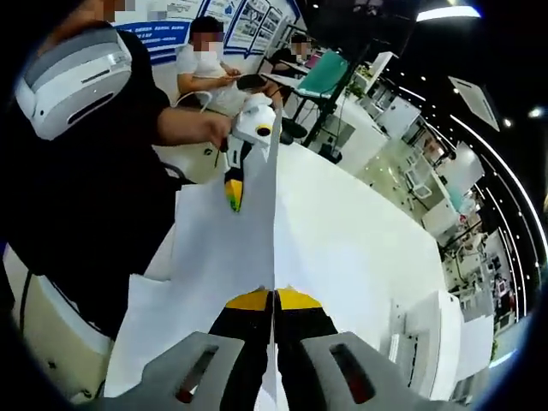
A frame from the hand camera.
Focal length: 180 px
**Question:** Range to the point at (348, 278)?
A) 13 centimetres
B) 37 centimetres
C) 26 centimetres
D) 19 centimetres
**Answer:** B

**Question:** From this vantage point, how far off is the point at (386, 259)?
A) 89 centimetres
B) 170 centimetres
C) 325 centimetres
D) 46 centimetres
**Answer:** D

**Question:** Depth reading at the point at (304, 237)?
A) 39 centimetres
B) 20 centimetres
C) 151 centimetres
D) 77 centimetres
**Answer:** A

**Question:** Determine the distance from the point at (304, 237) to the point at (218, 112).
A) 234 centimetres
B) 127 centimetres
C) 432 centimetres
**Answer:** B

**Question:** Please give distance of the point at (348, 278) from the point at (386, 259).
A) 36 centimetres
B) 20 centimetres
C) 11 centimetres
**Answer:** B

